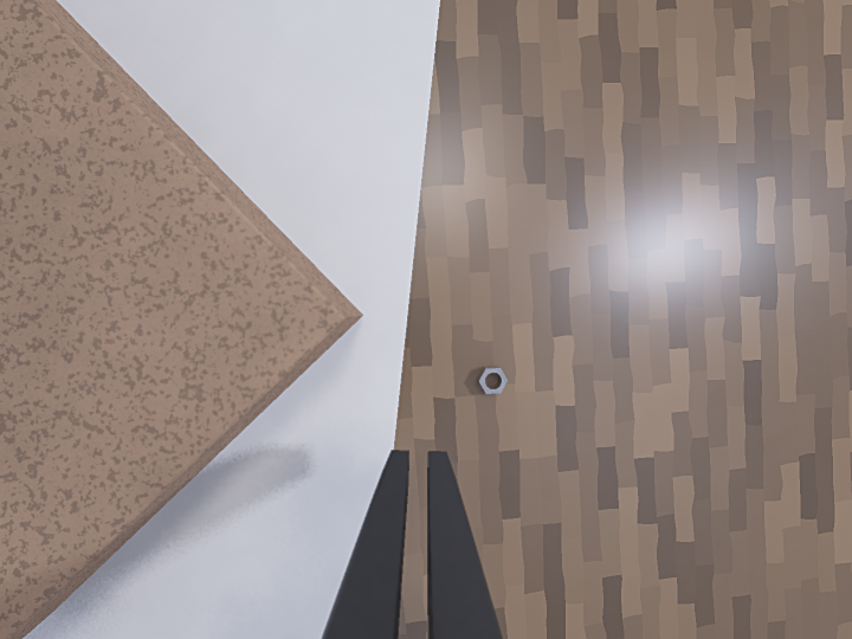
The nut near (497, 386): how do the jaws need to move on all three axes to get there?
Right by 3.9 centimetres, then up by 0.8 centimetres, then forward by 5.9 centimetres
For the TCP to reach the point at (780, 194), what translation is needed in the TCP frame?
Right by 19.9 centimetres, then up by 10.8 centimetres, then forward by 8.9 centimetres
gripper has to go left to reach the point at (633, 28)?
No
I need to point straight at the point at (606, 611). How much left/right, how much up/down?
Right by 10.1 centimetres, then down by 11.7 centimetres
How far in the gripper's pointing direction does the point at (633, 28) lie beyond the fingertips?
~9.3 centimetres
